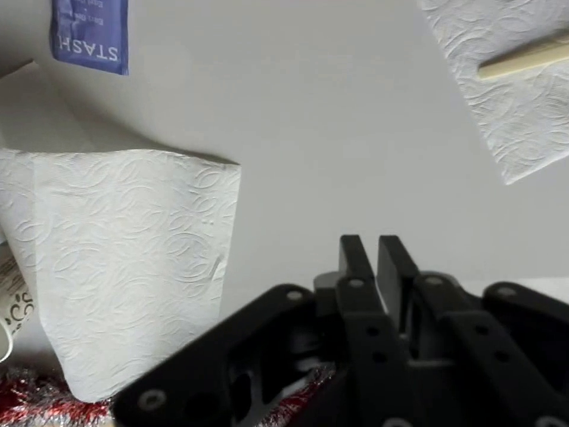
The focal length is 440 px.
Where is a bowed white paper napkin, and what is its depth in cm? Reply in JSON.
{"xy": [126, 248], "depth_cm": 42.3}
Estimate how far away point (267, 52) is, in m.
0.36
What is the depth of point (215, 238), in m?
0.44
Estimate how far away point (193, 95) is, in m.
0.38
